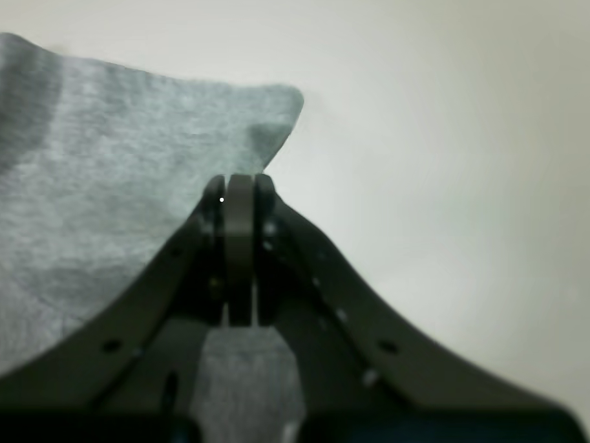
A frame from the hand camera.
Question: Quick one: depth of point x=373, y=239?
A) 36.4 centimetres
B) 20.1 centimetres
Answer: B

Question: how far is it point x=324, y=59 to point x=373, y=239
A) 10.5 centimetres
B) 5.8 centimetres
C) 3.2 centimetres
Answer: A

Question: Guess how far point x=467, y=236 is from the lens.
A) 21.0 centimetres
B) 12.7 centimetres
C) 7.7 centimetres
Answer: A

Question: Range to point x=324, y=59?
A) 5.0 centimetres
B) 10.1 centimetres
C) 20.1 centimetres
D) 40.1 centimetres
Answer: C

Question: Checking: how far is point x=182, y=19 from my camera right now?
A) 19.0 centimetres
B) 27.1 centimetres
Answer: A

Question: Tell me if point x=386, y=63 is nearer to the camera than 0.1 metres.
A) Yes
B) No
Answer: B

